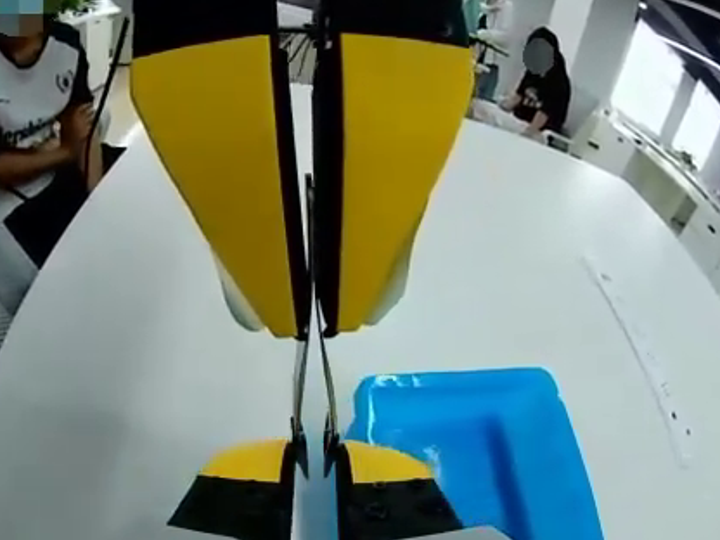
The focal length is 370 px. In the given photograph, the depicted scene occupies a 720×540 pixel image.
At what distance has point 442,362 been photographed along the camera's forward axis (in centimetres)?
24.7

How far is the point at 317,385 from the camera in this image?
211 millimetres

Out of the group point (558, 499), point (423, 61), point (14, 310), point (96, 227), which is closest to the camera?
point (423, 61)

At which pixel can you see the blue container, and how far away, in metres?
[475,442], 0.203 metres

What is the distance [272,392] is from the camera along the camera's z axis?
20.0 cm

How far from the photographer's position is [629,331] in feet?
1.098

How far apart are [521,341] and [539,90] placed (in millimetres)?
2181

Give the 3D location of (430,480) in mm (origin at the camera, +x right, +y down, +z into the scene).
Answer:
(19, 52, 79)

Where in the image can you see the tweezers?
(300,392)

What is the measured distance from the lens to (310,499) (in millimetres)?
160

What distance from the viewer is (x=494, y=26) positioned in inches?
81.64

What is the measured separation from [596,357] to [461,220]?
206mm

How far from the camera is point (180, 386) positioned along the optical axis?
18.5 cm

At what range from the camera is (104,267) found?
229 millimetres

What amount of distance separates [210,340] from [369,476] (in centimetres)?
16.4

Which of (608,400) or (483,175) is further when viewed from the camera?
(483,175)

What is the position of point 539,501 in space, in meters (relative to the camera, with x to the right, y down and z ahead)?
(0.109, 0.133, 0.165)

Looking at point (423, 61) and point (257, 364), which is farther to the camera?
point (257, 364)

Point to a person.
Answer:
(23, 80)

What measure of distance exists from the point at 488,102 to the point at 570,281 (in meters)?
2.247
